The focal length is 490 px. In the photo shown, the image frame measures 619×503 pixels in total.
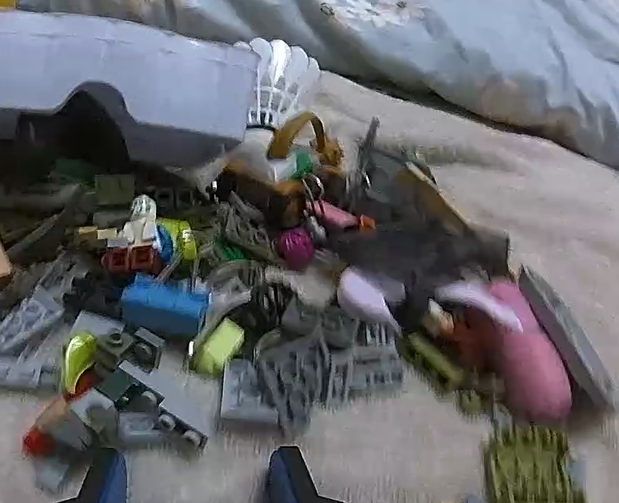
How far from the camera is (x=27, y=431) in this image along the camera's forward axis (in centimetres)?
10.8

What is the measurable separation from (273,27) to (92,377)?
36.3 cm

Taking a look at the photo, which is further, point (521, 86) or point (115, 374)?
point (521, 86)

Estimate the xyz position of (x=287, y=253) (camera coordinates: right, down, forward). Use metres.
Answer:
(-0.009, 0.001, 0.194)

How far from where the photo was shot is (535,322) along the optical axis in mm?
171

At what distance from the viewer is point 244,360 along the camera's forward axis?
146 mm

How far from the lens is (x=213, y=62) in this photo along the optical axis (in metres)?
0.173

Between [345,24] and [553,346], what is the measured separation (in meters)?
0.324

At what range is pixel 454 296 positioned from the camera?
17.3cm

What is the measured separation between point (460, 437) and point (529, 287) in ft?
0.229

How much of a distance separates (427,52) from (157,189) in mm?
304

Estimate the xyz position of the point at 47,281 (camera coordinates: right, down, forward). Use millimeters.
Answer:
(-89, 8, 151)

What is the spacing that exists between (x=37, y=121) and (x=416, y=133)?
0.244 m

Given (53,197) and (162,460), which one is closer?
(162,460)

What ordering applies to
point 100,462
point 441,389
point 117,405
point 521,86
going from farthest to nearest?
point 521,86 > point 441,389 > point 117,405 > point 100,462

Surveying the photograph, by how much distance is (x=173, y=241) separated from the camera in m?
0.168

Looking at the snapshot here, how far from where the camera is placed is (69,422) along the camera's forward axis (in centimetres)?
10.6

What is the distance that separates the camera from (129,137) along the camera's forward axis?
0.563 feet

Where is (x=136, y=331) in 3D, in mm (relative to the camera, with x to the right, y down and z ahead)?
(-53, 24, 143)

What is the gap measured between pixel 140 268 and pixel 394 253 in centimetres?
9.6

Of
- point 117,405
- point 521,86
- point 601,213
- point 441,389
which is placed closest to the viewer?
point 117,405

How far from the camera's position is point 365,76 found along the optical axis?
407mm

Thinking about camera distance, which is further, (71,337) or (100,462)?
(71,337)
